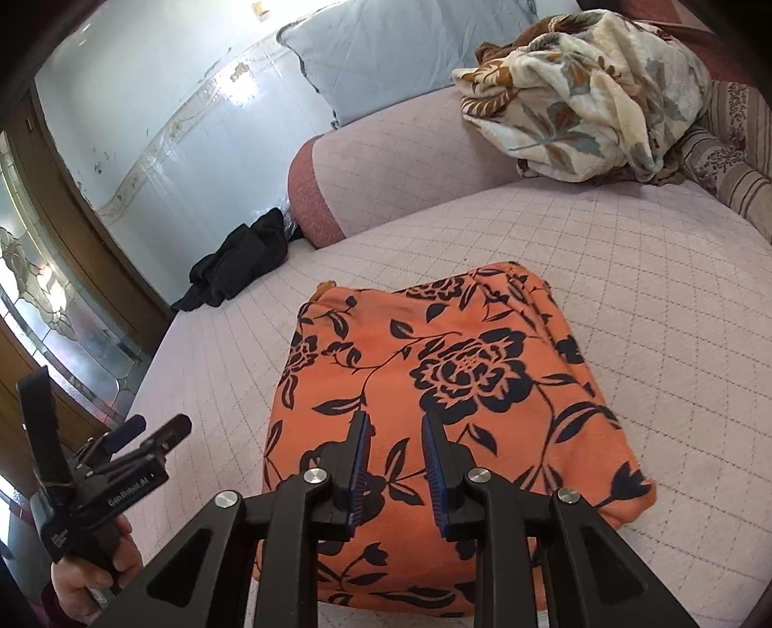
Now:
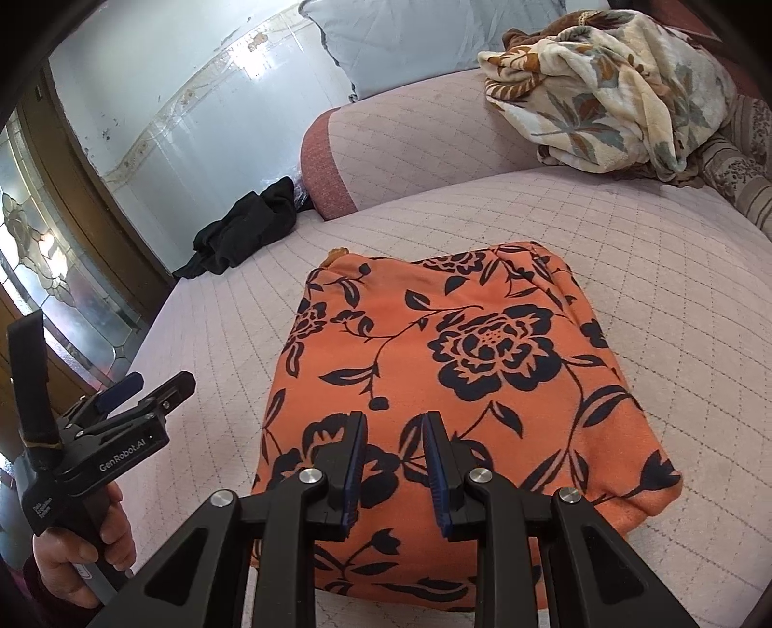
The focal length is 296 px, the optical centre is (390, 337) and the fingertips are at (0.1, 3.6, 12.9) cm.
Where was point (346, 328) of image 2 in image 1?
[336, 360]
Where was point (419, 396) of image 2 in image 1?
[402, 423]
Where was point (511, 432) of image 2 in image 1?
[487, 451]
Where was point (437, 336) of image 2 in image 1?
[418, 365]
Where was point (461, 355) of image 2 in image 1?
[440, 381]
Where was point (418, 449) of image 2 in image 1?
[402, 471]
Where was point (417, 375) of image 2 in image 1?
[400, 403]
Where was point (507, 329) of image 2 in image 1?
[482, 354]
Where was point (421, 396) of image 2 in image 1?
[404, 422]
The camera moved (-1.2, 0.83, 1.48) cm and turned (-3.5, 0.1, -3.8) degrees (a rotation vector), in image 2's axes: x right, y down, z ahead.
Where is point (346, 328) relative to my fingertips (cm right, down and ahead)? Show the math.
Match in image 1: (336, 360)
Lens distortion: too large to triangulate
Estimated depth: about 22.7 cm
Right of the camera = (x - centre x) * depth / focal length = (346 - 390) * 22.7 / 296 = -3.4 cm
Down from the camera = (y - centre y) * depth / focal length = (328 - 337) * 22.7 / 296 = -0.7 cm
Offset = (right, down, depth) - fingertips = (-3.4, -0.7, 22.7) - (0.1, 3.6, 12.9) = (-3.5, -4.3, 9.8) cm
Between the fingers? no
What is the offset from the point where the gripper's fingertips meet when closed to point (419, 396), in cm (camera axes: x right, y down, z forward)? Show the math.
Match in image 1: (402, 423)
Lens distortion: small
Corrected for the turn = (402, 423) rotated by (3.5, -0.1, 3.8) degrees = (396, 404)
Parallax in x = 396 - 419 = -23 px
Pixels from centre = 396 - 390 = 6 px
Depth = (focal length * move right - pixels from centre * move ahead) / parallax = (296 * (-1.2) - 6 * 1.48) / (-23) = (-355.2 - 8.88) / (-23) = -364.08 / (-23) = 15.8 cm
Right of the camera = (x - centre x) * depth / focal length = (419 - 390) * 15.8 / 296 = 1.5 cm
Down from the camera = (y - centre y) * depth / focal length = (396 - 337) * 15.8 / 296 = 3.1 cm
Offset = (right, down, depth) - fingertips = (1.5, 3.1, 15.8) - (0.1, 3.6, 12.9) = (1.4, -0.5, 2.9) cm
Between the fingers? no
